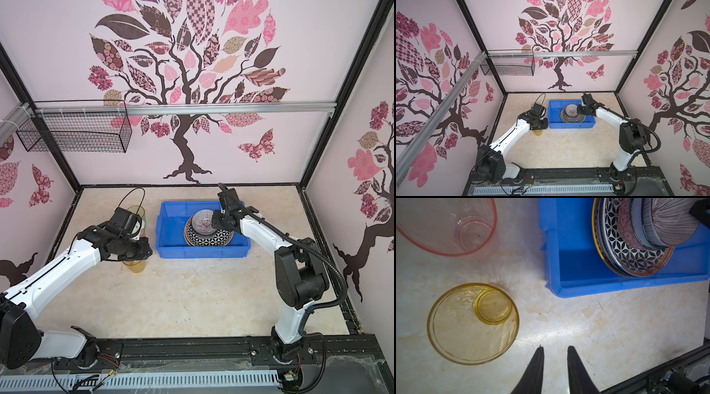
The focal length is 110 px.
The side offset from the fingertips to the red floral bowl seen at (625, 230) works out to 4.9 inches to the right.
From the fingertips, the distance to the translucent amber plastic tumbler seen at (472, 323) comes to 6.9 inches.
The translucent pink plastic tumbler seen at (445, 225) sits 9.3 inches from the gripper's fingertips.
